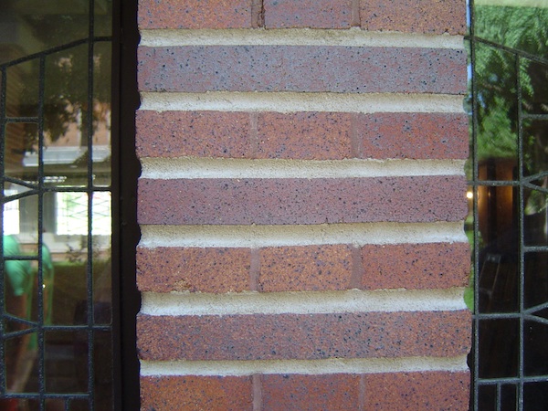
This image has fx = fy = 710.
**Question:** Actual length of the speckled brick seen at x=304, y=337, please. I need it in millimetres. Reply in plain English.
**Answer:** Taking its longest dimension, the speckled brick seen at x=304, y=337 measures about 268 mm.

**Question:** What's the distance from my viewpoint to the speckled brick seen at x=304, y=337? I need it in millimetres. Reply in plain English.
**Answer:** The camera sees the speckled brick seen at x=304, y=337 at a depth of 576 mm.

